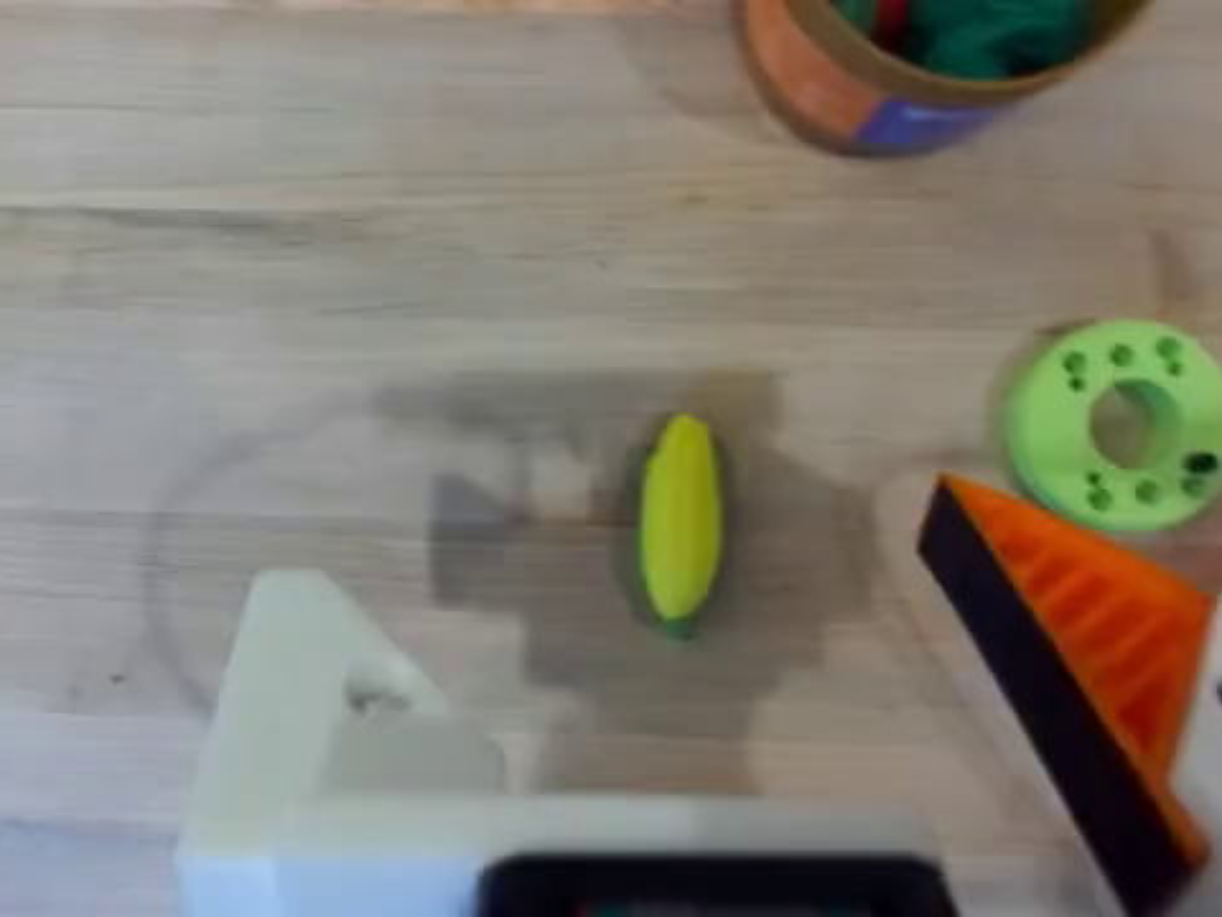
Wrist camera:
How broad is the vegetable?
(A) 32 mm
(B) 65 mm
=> A
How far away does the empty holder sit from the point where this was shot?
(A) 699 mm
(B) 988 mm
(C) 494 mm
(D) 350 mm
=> D
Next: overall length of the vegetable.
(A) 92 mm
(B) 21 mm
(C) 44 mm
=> A
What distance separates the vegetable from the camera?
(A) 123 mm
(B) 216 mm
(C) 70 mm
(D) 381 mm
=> D
